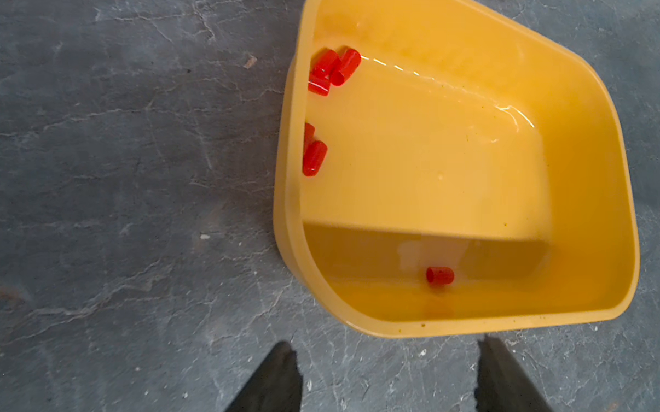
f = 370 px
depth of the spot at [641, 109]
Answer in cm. I'd say 38.6 cm.
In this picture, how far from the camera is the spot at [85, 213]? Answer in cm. It's roughly 17.0 cm from the lens.
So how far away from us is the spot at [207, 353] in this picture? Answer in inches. Roughly 7.2 in from the viewpoint.
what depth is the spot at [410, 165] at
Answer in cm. Roughly 23.2 cm from the viewpoint.
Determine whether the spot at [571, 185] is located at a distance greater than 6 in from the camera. Yes
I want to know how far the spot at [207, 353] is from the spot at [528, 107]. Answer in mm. Close to 266 mm.
